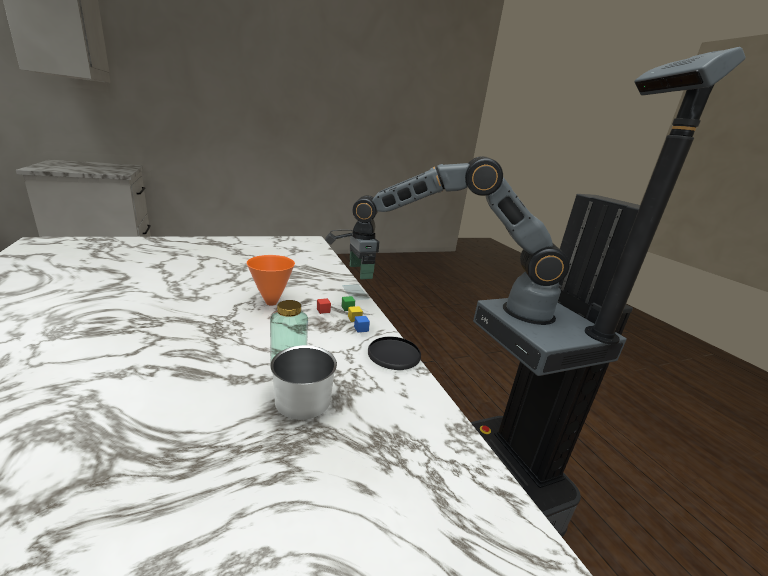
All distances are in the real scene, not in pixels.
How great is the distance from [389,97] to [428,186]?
10.746 ft

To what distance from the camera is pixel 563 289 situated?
4.060 ft

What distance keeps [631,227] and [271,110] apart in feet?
11.006

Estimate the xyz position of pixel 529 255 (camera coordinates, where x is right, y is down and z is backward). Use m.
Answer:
(0.418, -0.093, -1.067)

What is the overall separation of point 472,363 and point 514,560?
6.790ft

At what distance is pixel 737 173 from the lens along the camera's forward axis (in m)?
5.021

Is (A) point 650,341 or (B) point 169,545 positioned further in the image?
(A) point 650,341

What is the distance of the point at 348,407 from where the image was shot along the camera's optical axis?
753 mm

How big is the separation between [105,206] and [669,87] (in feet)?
10.816

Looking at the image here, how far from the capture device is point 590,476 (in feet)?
5.788

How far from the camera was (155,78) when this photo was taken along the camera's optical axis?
120.86 inches

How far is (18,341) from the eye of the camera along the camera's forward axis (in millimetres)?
829

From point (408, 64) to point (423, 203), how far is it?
1.451 metres

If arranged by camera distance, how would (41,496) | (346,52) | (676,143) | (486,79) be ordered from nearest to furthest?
1. (41,496)
2. (676,143)
3. (346,52)
4. (486,79)

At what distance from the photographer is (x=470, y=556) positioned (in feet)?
1.679

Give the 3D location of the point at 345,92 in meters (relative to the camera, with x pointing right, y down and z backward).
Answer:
(-0.378, -1.920, -3.650)

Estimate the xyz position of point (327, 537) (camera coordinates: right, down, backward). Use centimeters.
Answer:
(-7.8, 34.5, -51.4)

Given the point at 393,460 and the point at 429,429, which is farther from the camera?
the point at 429,429

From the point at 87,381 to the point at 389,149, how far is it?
377.2cm

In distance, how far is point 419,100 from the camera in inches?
155.53

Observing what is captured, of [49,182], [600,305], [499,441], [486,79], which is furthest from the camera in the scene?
[486,79]

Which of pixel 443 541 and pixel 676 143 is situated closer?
pixel 443 541

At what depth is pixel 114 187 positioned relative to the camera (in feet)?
8.884
